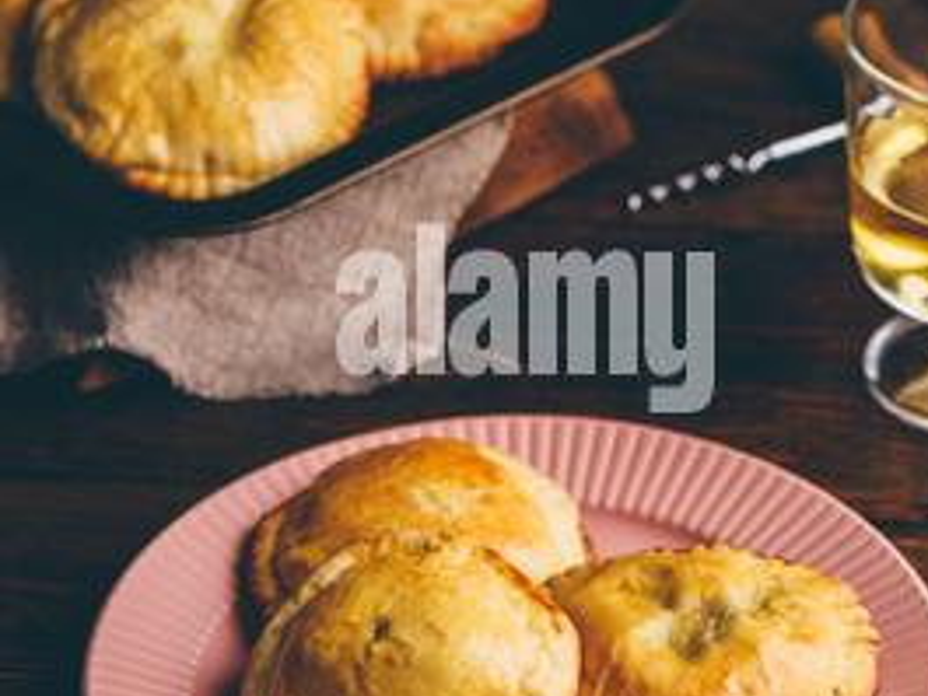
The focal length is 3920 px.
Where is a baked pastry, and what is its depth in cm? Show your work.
Location: (418, 508)
Edge pixels: (253, 529), (569, 498)
Size in the image = √((569 - 253)² + (529 - 498)²) = 318 px
Real size ≈ 9.3 cm
Distance from the camera = focal length · real size / size in the image = 3920 · 9.3 / 318 = 114.6 cm
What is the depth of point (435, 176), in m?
1.34
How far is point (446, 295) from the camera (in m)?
1.34
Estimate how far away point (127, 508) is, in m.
1.25
